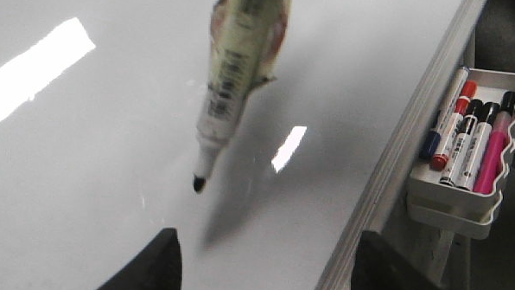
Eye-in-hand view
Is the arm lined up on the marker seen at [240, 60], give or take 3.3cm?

No.

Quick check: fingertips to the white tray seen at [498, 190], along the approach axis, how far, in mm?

Approx. 278mm.

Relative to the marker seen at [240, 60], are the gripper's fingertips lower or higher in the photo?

Lower.

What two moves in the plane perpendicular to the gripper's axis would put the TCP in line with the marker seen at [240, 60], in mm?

Left by 9mm and up by 44mm.

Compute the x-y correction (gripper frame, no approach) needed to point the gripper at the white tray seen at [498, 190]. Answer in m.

Right by 0.231m and down by 0.124m.

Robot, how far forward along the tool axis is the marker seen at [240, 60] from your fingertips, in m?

Approx. 0.061m.

